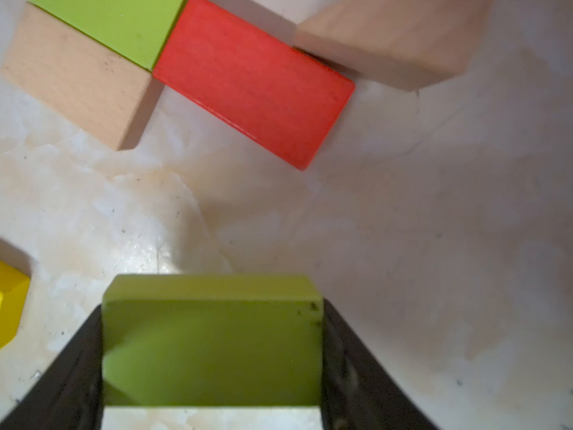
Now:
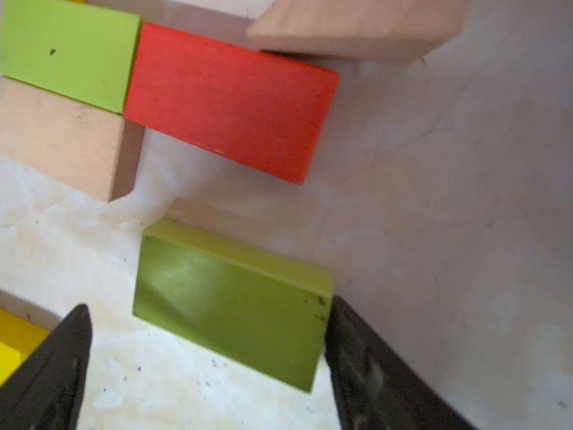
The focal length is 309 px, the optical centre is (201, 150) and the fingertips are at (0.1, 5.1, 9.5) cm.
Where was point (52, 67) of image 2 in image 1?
[88, 8]
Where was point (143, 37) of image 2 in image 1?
[188, 6]
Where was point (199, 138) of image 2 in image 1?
[221, 110]
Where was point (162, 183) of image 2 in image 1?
[168, 145]
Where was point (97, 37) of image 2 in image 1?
out of view
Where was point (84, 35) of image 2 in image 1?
out of view
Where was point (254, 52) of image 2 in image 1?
[288, 47]
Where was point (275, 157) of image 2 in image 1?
[287, 143]
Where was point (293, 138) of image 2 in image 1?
[307, 129]
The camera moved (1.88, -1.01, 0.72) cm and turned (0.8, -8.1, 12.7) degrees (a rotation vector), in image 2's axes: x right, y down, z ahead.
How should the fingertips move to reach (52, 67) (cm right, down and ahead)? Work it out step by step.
Match in image 1: (88, 8)
Lens distortion: small
Without the rotation = (88, 8) rotated by (-0.8, 8.1, -12.7) degrees = (110, 42)
Shift in x = 110 - 52 = 58 px
Pixels from centre = 110 - 201 = -91 px
Depth = (focal length * move right - pixels from centre * move ahead) / shift = (309 * 1.88 - (-91) * 0.72) / 58 = (580.92 - (-65.52)) / 58 = 646.44 / 58 = 11.1 cm
Right of the camera ~ -5.4 cm
Down from the camera ~ -2.8 cm
Offset = (right, down, depth) - fingertips = (-5.4, -2.8, 11.1) - (0.1, 5.1, 9.5) = (-5.5, -7.9, 1.6) cm
Is that point where the fingertips would close? no
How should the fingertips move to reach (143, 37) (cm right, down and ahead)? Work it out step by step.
Match in image 1: (188, 6)
Lens distortion: small
Without the rotation = (188, 6) rotated by (-0.8, 8.1, -12.7) degrees = (201, 13)
Shift in x = 201 - 143 = 58 px
Pixels from centre = 201 - 201 = 0 px
Depth = (focal length * move right - pixels from centre * move ahead) / shift = (309 * 1.88 - 0 * 0.72) / 58 = (580.92 - 0) / 58 = 580.92 / 58 = 10.0 cm
Right of the camera ~ -1.9 cm
Down from the camera ~ -3.4 cm
Offset = (right, down, depth) - fingertips = (-1.9, -3.4, 10.0) - (0.1, 5.1, 9.5) = (-2.0, -8.5, 0.5) cm
Is that point where the fingertips would close? no
